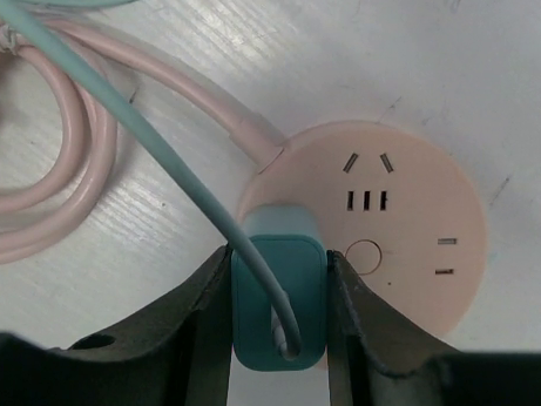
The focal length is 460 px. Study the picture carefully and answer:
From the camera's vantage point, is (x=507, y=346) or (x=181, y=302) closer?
(x=181, y=302)

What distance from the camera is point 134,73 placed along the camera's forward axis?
0.575 ft

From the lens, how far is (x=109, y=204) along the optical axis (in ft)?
0.614

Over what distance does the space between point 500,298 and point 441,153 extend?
0.273 ft

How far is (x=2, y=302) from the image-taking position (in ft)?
0.641

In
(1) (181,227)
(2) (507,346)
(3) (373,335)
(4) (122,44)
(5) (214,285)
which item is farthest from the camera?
(2) (507,346)

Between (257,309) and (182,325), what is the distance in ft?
0.153

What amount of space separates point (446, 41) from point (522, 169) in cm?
6.4

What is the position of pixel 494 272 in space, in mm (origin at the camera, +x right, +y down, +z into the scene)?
(102, 32, 202)

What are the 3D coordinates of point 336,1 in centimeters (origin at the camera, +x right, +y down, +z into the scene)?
(2.5, -7.6, 17.1)

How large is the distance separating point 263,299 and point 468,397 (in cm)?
9.5

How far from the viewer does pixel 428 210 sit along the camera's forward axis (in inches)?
6.90

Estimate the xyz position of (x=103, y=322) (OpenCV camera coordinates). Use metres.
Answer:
(-0.071, 0.051, 0.199)

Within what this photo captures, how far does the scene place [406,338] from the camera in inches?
3.07

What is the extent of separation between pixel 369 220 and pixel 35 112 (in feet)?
0.431

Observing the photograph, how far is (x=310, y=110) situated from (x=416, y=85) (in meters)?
0.044

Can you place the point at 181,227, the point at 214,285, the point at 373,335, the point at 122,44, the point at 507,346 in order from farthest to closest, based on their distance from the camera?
the point at 507,346, the point at 181,227, the point at 122,44, the point at 214,285, the point at 373,335

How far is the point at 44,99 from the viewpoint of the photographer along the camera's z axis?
0.574 feet

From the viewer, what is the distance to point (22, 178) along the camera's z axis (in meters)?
0.182

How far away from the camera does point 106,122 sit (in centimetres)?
17.1

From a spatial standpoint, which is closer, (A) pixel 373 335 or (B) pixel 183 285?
(A) pixel 373 335

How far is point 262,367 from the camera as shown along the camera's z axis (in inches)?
5.21

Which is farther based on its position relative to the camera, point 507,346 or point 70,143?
point 507,346
